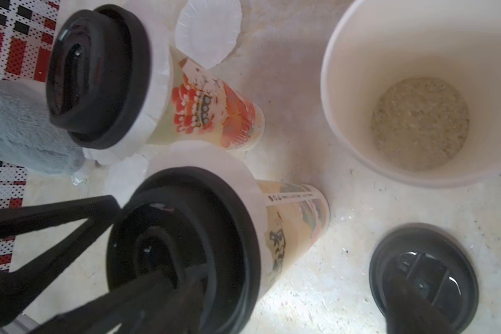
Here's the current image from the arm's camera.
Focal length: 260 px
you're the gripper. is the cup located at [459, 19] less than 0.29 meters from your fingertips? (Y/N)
Y

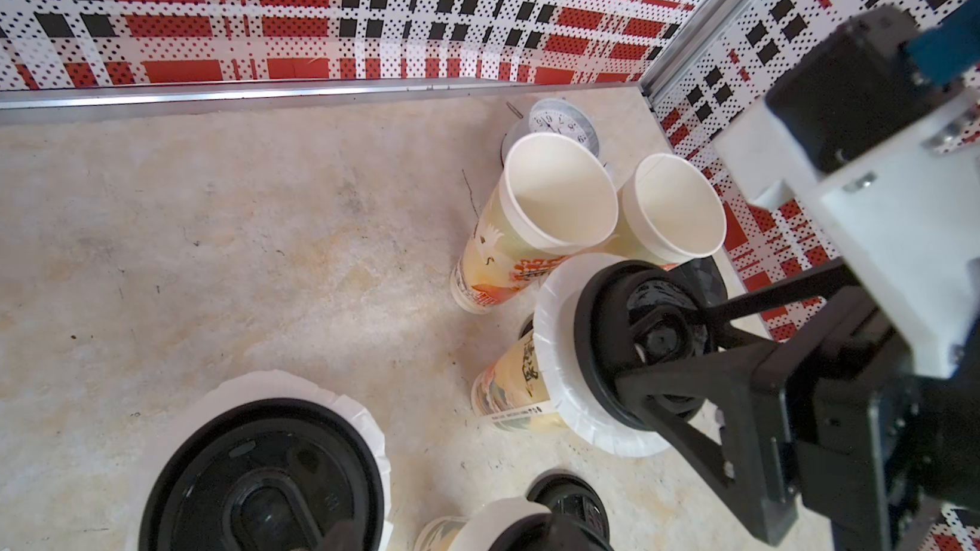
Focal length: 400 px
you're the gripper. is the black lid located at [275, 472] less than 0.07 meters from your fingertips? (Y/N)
N

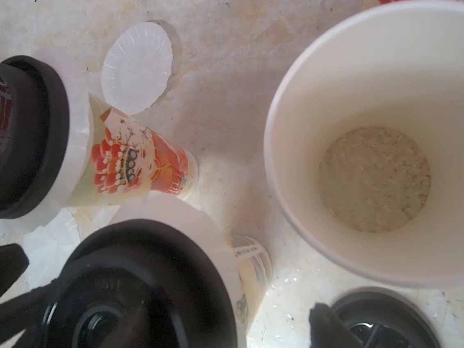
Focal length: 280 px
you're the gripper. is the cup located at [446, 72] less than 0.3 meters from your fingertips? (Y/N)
Y

